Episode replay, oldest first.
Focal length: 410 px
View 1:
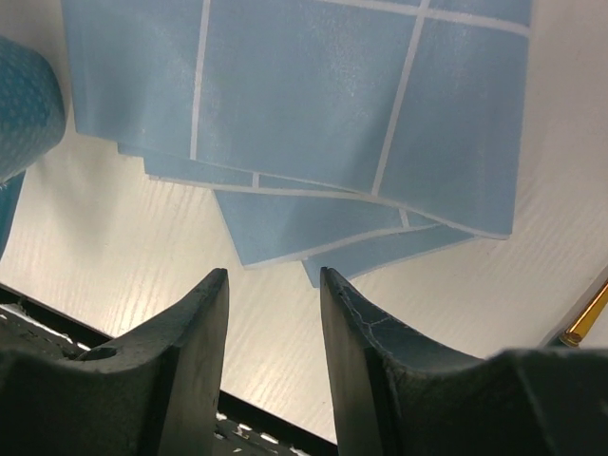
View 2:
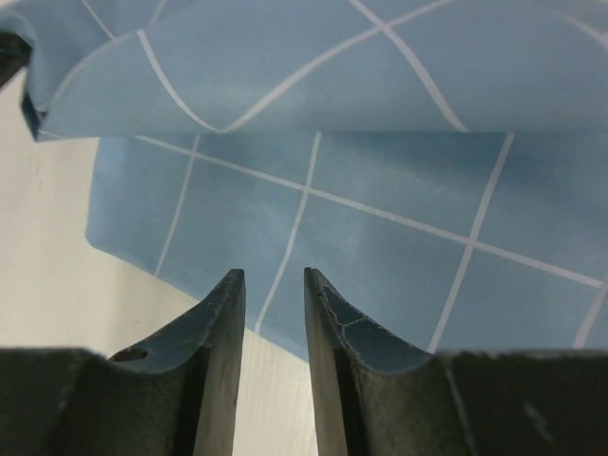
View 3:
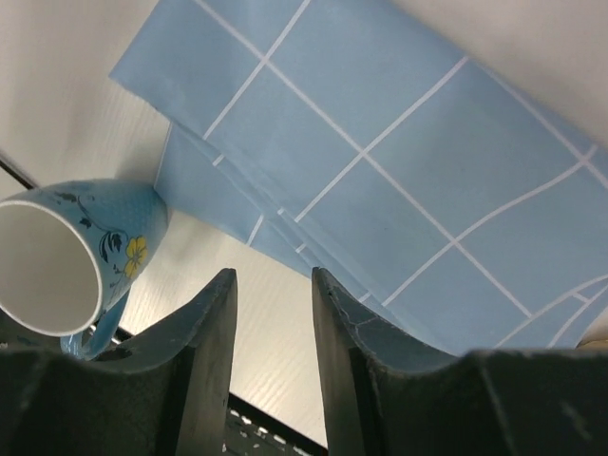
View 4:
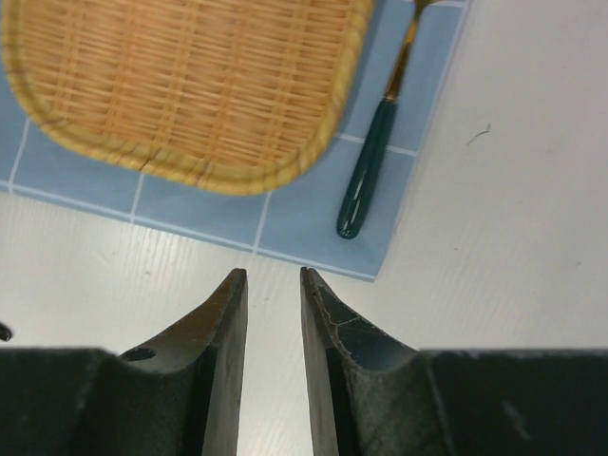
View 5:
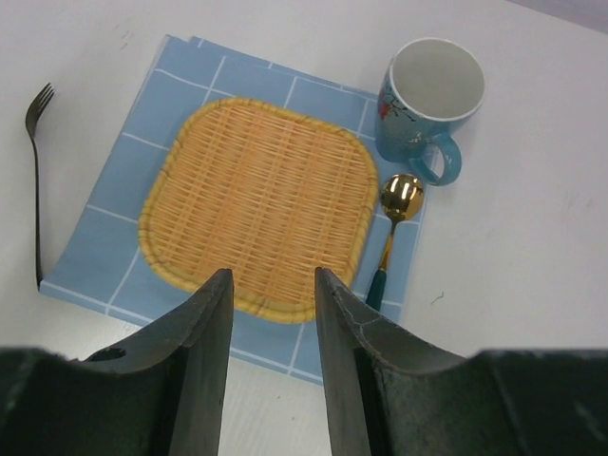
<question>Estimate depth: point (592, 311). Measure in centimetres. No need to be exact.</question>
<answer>40 cm.</answer>
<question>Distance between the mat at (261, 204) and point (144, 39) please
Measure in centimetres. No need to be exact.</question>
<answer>24 cm.</answer>
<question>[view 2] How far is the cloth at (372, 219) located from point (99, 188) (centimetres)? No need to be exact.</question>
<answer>21 cm.</answer>
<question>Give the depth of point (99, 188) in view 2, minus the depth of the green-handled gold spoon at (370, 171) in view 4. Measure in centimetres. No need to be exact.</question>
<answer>5 cm.</answer>
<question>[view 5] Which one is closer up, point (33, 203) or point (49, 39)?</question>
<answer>Point (33, 203).</answer>
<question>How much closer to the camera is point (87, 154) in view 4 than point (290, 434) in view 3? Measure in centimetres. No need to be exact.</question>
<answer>12 cm.</answer>
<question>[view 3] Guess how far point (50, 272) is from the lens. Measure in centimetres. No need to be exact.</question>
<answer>25 cm.</answer>
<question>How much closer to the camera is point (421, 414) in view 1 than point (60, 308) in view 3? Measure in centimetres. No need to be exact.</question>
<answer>18 cm.</answer>
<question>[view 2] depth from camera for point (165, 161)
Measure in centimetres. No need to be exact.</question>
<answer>26 cm.</answer>
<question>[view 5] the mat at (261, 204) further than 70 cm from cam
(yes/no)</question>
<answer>No.</answer>
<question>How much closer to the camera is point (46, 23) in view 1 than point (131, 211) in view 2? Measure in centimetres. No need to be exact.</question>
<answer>10 cm.</answer>
